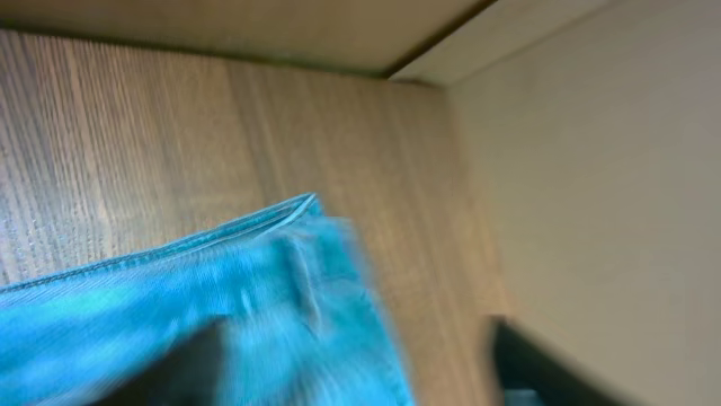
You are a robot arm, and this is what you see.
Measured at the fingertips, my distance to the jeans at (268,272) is 15.2 centimetres.
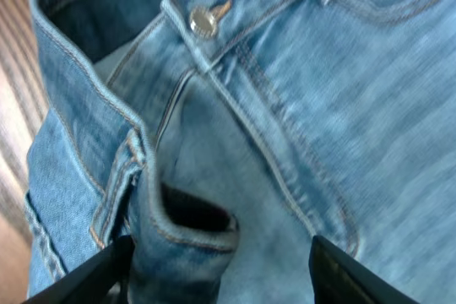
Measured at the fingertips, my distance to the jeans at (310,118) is 11.0 centimetres.
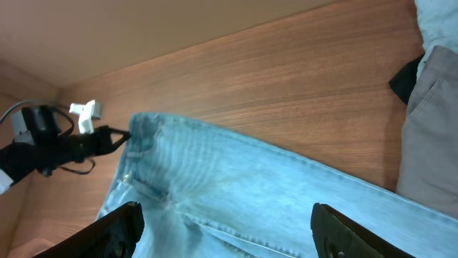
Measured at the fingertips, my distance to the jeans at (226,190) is 40.4 centimetres.
